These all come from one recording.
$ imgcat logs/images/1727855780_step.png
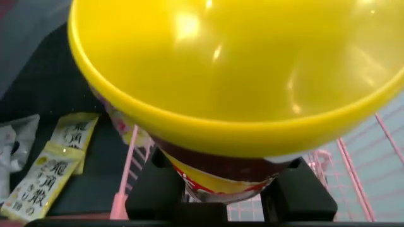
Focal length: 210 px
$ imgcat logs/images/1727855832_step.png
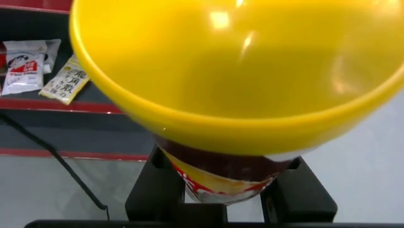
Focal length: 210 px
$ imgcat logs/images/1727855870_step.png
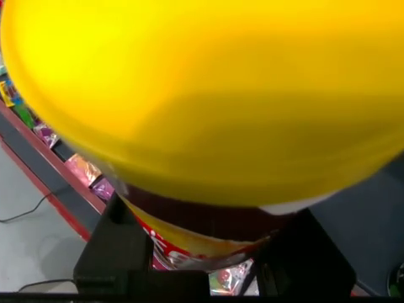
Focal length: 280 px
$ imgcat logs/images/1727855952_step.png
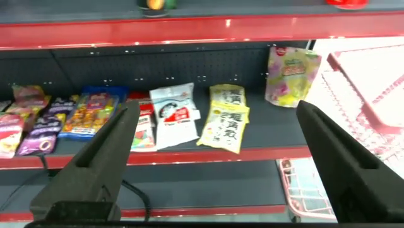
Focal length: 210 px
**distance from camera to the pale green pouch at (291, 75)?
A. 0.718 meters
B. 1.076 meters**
A.

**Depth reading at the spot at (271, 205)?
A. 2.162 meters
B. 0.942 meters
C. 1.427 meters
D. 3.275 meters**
B.

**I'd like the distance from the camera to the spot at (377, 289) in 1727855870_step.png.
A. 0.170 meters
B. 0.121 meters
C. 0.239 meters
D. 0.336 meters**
C.

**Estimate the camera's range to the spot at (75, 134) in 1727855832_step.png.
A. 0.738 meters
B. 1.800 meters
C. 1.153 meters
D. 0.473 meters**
C.

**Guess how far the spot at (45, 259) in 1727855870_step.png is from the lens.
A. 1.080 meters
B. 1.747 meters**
A.

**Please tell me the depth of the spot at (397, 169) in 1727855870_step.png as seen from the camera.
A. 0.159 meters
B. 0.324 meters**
B.

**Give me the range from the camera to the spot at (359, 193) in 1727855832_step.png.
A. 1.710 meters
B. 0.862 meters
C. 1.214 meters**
C.

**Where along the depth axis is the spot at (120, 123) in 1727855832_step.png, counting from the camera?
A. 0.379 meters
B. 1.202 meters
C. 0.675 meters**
B.

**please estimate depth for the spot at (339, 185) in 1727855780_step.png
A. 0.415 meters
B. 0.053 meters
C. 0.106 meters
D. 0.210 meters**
A.

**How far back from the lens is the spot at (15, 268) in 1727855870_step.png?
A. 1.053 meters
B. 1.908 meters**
A.

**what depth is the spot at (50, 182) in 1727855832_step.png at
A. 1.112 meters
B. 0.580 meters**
A.

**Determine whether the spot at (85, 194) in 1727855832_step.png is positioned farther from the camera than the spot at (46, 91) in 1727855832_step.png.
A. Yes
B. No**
A.

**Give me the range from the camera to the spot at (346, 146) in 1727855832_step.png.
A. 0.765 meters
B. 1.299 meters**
B.

